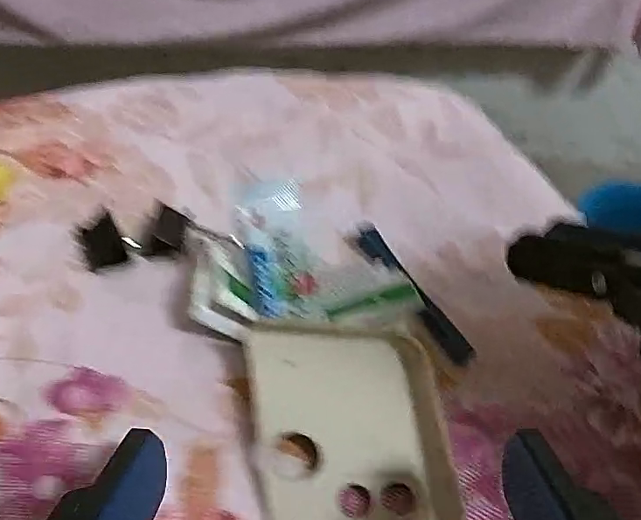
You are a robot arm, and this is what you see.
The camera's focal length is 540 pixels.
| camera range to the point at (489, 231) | 23 centimetres |
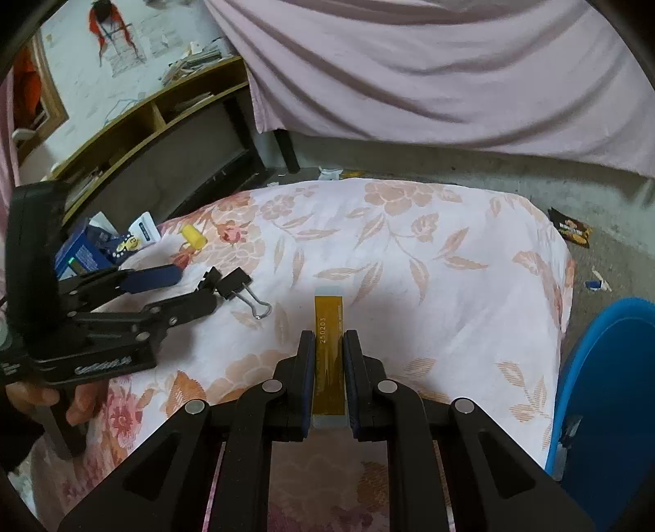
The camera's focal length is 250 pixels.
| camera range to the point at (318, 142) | 110 centimetres |
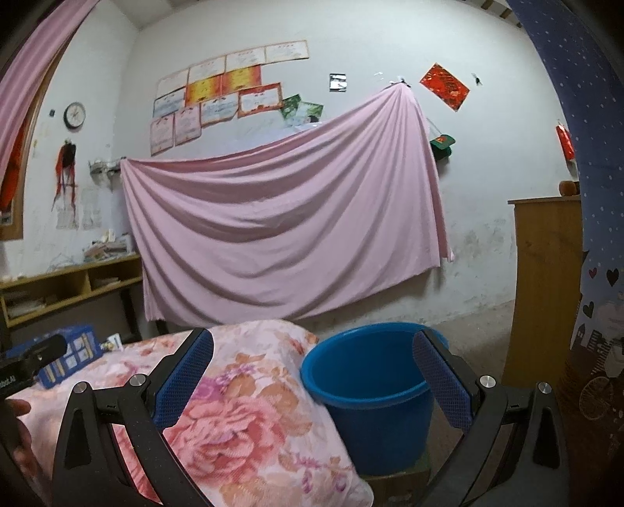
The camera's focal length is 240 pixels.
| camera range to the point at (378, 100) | 114 centimetres |
